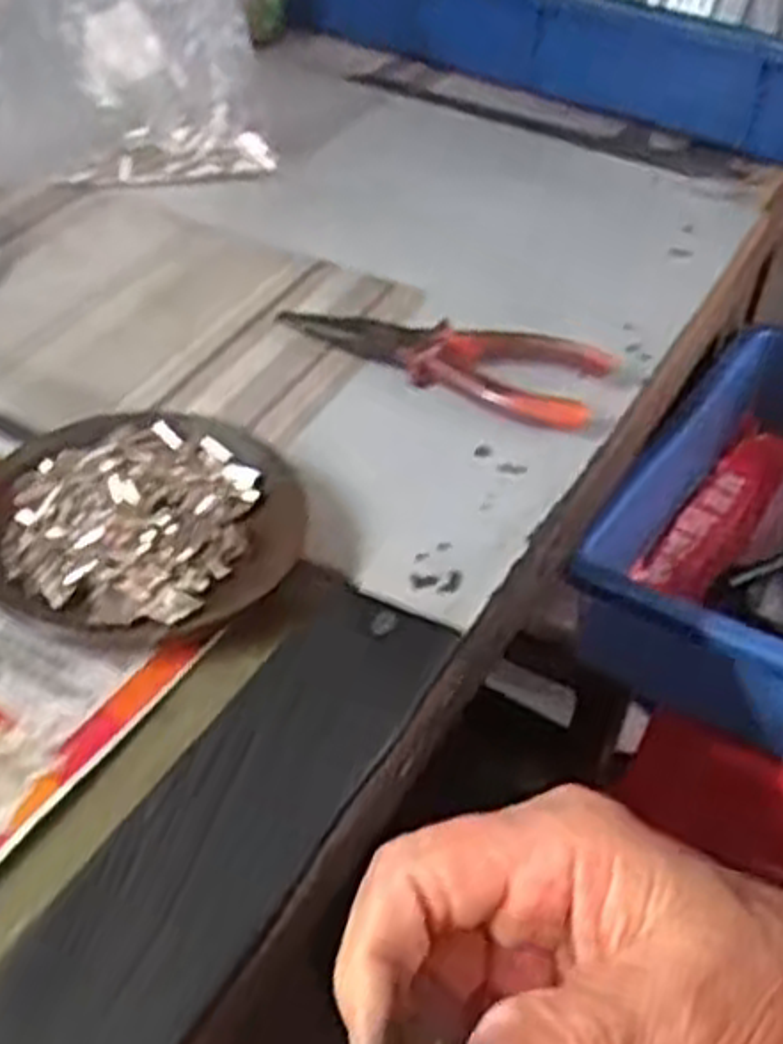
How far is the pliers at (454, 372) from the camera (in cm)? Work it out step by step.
Edges: (297, 312), (604, 378)
True size parallel to the image plane ≈ 13.9 cm
Size in pixels = √((604 − 297)² + (378 − 312)²) = 314 px
Focal length ≈ 1210 px
Depth = focal length × true size ÷ size in pixels = 1210 × 13.9 ÷ 314 = 53.6 cm
